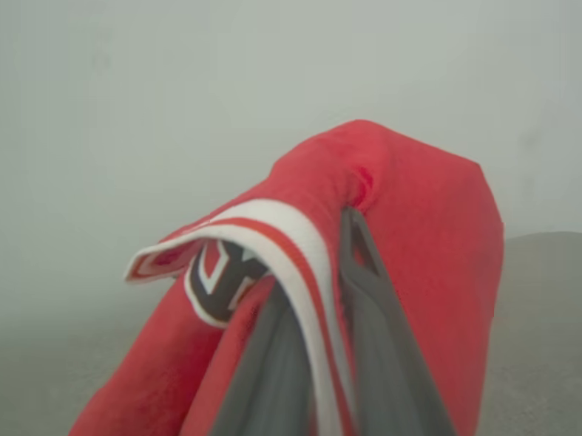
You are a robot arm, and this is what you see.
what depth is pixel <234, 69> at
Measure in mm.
Maybe 479 millimetres.
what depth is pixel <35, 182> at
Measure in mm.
Maybe 485 millimetres.
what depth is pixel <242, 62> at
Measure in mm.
Maybe 478 millimetres.
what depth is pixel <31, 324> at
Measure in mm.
Maybe 568 millimetres.
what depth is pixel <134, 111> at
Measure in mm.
Maybe 475 millimetres.
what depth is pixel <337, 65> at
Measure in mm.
Maybe 507 millimetres.
